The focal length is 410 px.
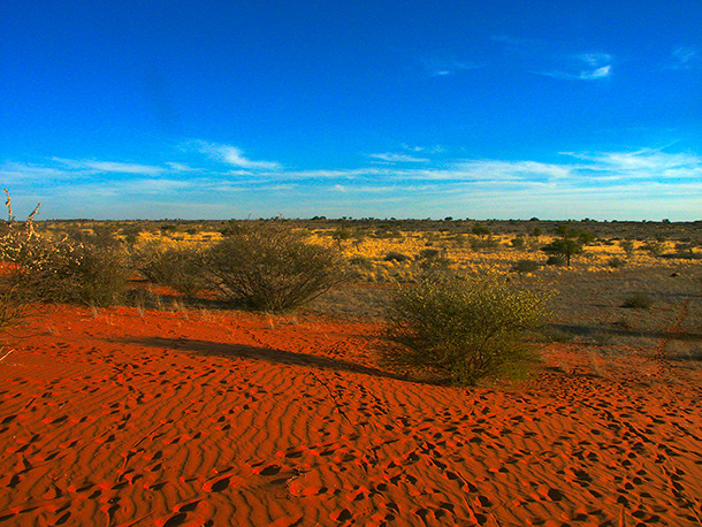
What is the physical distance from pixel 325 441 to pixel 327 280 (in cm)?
1078

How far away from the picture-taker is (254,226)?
15562mm

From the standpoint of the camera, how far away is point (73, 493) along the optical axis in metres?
3.54

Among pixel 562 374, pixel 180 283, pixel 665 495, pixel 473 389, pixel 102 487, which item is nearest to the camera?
pixel 102 487

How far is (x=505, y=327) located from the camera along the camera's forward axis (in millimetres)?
7543

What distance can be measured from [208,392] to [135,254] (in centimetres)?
1511

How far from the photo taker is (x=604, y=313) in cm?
1716

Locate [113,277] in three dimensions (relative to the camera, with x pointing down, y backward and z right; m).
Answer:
(0.50, -14.06, -8.18)

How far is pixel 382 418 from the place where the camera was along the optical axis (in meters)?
5.73

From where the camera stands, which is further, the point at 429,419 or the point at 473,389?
the point at 473,389

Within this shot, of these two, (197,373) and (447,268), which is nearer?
(197,373)

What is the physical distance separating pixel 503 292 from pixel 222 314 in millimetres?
10661

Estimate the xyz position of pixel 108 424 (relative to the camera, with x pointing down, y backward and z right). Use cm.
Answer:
(187, -476, -282)

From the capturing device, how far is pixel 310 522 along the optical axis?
11.1 ft

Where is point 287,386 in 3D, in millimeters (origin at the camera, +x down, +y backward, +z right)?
(1984, -6613, -1034)

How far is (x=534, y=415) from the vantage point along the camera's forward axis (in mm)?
6441

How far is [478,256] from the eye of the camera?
35625mm

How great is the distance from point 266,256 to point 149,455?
1081cm

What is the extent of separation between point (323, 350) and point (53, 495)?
7.03 meters

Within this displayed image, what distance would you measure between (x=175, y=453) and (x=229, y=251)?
37.5ft

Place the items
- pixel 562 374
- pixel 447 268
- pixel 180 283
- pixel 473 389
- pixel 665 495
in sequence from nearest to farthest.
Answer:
pixel 665 495, pixel 473 389, pixel 562 374, pixel 180 283, pixel 447 268

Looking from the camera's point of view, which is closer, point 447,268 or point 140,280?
point 140,280

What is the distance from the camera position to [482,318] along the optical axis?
7438 mm
